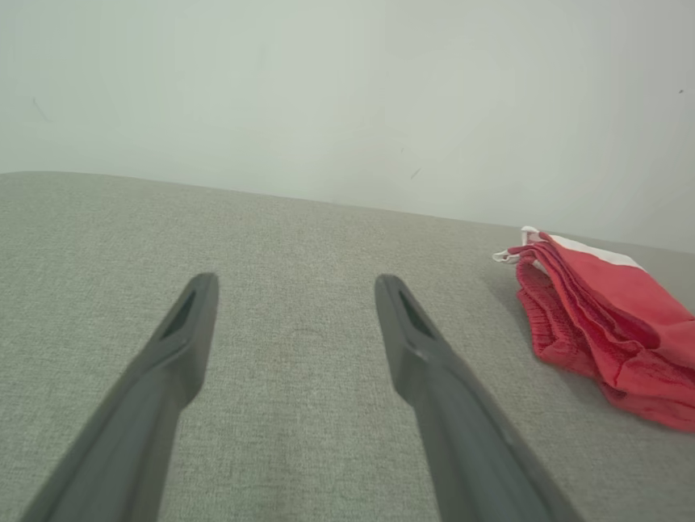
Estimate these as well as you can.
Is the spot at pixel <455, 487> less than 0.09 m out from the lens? yes
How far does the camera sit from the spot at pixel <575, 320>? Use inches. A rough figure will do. 11 in
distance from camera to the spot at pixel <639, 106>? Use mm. 687 mm
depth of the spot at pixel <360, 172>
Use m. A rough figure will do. 0.66 m
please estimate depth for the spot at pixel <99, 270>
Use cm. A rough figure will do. 26 cm
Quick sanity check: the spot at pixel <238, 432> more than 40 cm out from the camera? no
